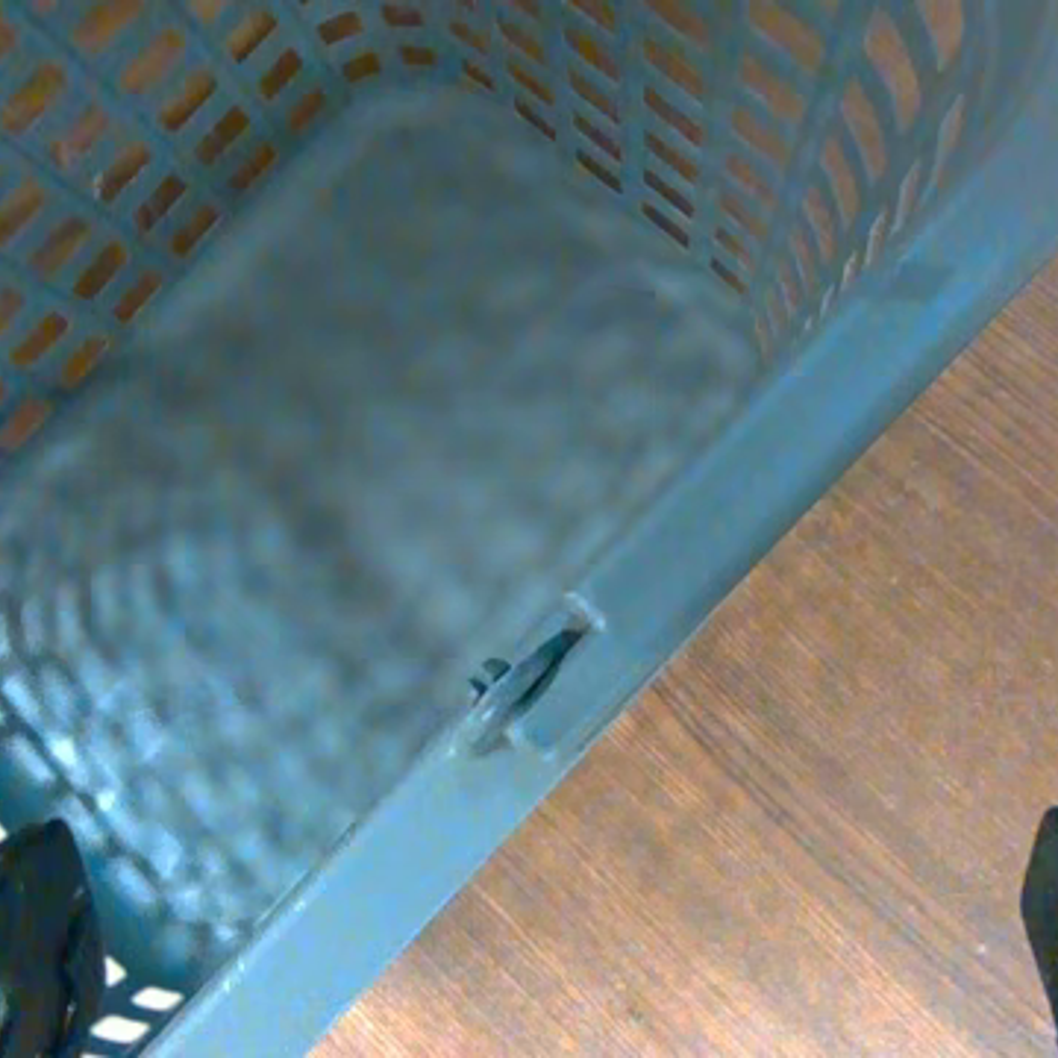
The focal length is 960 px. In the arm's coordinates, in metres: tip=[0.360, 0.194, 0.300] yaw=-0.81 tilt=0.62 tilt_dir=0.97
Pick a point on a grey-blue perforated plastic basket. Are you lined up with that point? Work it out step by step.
Grey-blue perforated plastic basket: pixel (800, 383)
Going straight down, the gripper lands at: (675, 724)
Error right in the picture ≈ 0.030 m
Error up in the picture ≈ 0.062 m
Picture right, in the arm's axes = (cos(yaw), sin(yaw)) = (cos(-0.81), sin(-0.81)) = (0.689, -0.724)
Picture up, in the arm's axes = (-sin(yaw), cos(yaw)) = (0.724, 0.689)
Move = error right × picture right + error up × picture up = 0.030 × (0.689, -0.724) + 0.062 × (0.724, 0.689) = (0.066, 0.021) m
New position = tip + move = (0.360, 0.194) + (0.066, 0.021) = (0.426, 0.215) m
Length of the move = √(0.066² + 0.021²) = 0.069 m
Lined up (within 0.02 m)? 0.069 ≥ 0.02, so no
